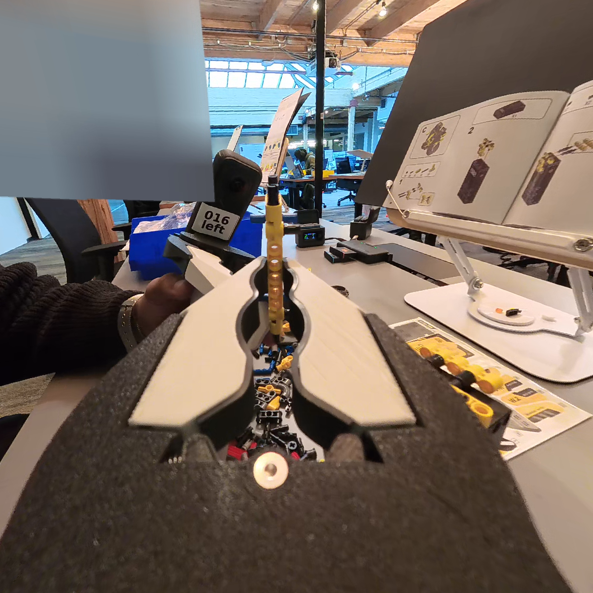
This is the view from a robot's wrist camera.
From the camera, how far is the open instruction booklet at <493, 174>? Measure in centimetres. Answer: about 31.3 centimetres
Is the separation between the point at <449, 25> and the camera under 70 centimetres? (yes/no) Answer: yes
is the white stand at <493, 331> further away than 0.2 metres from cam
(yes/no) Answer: yes
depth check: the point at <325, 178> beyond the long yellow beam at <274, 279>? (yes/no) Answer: yes
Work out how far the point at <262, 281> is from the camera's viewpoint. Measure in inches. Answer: about 4.8 inches
